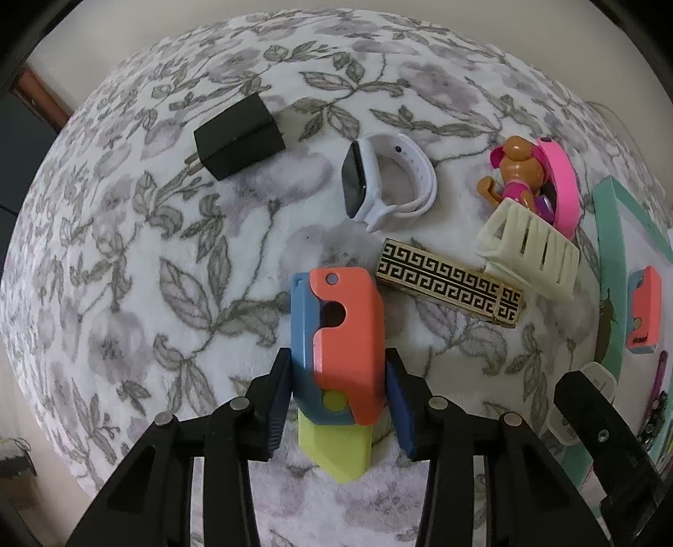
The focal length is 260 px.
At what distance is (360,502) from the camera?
0.354ft

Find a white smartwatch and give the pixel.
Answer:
(383, 185)

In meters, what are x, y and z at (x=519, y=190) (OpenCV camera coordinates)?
(0.101, -0.054, 0.108)

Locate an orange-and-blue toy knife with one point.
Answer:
(345,337)

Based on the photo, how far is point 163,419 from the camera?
0.064m

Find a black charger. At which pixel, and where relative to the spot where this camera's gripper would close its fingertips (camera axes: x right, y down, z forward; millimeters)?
(240,137), offset (-54, -122, -8)

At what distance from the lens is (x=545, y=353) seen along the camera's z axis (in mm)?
117

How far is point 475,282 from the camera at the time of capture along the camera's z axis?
11.1 cm

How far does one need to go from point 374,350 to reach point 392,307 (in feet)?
0.104

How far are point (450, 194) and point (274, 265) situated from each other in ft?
0.360

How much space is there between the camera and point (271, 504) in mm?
109

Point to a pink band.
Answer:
(564, 185)

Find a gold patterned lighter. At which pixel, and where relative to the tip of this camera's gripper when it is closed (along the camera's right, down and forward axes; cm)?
[450, 286], offset (5.4, -3.6, -1.8)

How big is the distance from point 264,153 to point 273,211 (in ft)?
0.137

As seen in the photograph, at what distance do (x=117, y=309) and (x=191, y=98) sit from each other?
0.203 metres

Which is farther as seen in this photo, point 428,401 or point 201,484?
point 201,484

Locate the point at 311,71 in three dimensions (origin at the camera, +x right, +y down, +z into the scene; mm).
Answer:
(-21, -189, 165)

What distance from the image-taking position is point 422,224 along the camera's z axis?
5.28 inches

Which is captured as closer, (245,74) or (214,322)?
(214,322)

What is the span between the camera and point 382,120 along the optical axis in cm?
14.9

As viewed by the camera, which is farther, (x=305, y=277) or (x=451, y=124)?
(x=451, y=124)

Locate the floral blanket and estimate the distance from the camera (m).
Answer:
[126, 274], 0.138 m

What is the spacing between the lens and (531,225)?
0.087 meters
